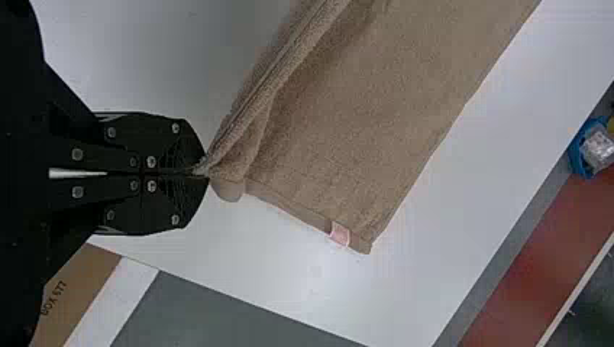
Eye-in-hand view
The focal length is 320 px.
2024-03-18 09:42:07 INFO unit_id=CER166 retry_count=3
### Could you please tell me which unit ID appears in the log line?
CER166

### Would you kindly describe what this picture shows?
A black gripper is holding the edge of a brown towel that lies partly folded on a white surface, with a cardboard box and a reddish area near the edges of the view.

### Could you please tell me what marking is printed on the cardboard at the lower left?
It appears to read "BOX 677".

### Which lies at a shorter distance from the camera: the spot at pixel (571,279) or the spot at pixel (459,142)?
The spot at pixel (459,142)

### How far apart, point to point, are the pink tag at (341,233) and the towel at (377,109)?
0.143 meters

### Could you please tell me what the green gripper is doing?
The gripper is actually black, and it is pinching a piece of fabric.

